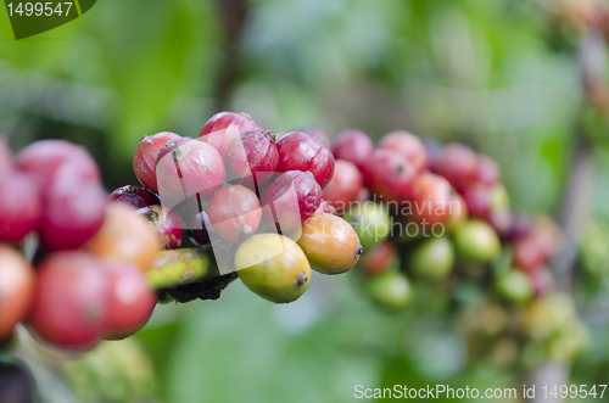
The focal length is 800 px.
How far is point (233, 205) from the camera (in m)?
0.142
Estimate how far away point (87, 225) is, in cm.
11.7
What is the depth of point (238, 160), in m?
0.147
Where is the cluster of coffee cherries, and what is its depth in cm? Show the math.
Location: (451, 236)
Edge pixels: (309, 129), (585, 343)
Apparent span = sqrt((585 - 309)^2 + (343 - 129)^2) = 349 px
Physical span ≈ 9.9 cm
Distance = focal length * physical span / apparent span = 800 * 9.9 / 349 = 22.7 cm
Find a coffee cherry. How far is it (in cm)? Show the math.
Location: (71, 300)
Edge pixels: (66, 348), (76, 251)
Apparent span = sqrt((76 - 66)^2 + (348 - 251)^2) = 98 px
Physical span ≈ 1.4 cm
Distance = focal length * physical span / apparent span = 800 * 1.4 / 98 = 11.4 cm
